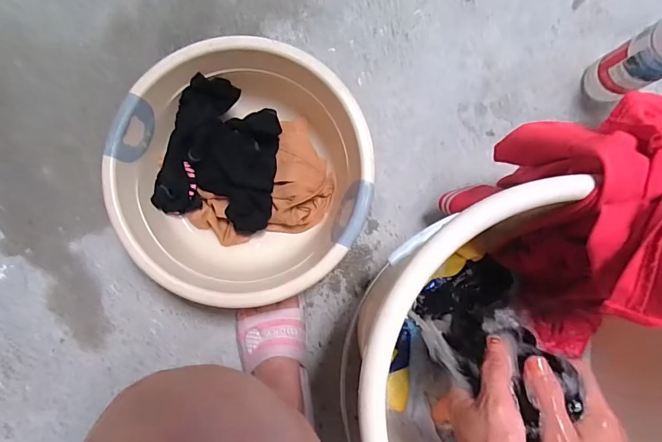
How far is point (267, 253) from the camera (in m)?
0.484
